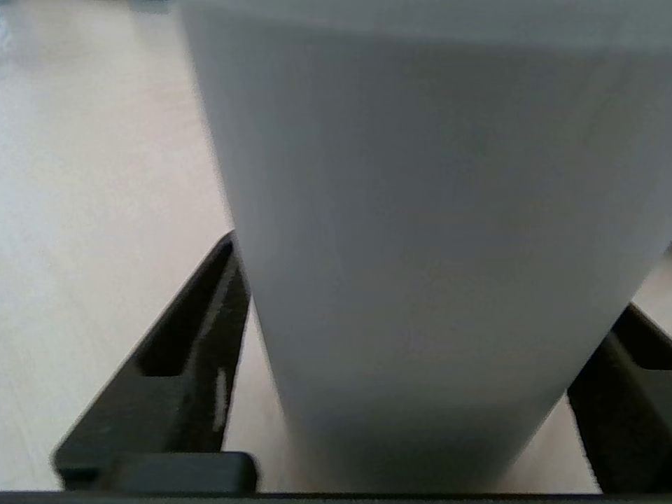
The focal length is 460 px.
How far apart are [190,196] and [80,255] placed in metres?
0.066

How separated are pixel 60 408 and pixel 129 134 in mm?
217

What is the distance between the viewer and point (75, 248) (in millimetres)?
231

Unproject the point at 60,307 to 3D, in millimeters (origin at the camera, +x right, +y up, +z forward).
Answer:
(-119, -24, 200)

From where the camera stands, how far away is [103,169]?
28.8 centimetres

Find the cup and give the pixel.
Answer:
[449,245]

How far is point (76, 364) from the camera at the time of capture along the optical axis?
17.6cm

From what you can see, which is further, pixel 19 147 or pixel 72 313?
pixel 19 147

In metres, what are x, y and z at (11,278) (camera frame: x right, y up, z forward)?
(-0.148, -0.012, 0.212)

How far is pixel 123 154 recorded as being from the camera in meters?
0.302

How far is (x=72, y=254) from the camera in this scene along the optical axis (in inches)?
8.98

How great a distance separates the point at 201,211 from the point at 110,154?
94 mm

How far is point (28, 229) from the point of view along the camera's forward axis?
24.1 cm

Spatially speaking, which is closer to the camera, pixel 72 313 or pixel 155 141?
pixel 72 313

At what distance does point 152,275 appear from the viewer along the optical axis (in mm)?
218

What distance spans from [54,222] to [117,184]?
0.141 ft

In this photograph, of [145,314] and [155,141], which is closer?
[145,314]

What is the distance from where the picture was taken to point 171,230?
24.3 centimetres
